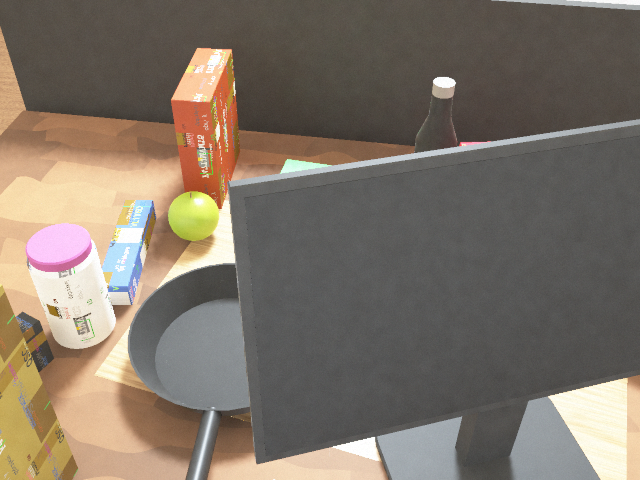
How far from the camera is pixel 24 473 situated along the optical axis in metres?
0.661

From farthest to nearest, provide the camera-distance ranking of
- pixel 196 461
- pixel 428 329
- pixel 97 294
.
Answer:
pixel 97 294 > pixel 196 461 > pixel 428 329

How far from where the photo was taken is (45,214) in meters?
1.098

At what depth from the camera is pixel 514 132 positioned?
1.230 metres

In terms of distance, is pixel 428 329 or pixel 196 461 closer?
pixel 428 329

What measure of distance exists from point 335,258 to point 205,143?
593 millimetres

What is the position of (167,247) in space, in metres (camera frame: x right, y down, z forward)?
(-0.228, 0.011, 1.042)

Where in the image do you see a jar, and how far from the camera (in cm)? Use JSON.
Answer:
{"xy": [70, 285], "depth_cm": 81.7}

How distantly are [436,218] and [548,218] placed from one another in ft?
0.308

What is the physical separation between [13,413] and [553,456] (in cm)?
55.9

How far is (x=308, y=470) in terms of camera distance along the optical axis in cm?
76.7

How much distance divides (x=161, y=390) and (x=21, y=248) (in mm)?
376

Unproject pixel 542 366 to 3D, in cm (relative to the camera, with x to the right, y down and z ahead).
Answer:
(20.7, 11.8, 65.0)

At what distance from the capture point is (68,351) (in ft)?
2.923

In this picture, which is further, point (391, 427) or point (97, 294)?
point (97, 294)

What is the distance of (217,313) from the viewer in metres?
0.936

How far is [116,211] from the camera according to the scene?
3.625 feet

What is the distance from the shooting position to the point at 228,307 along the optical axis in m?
0.945
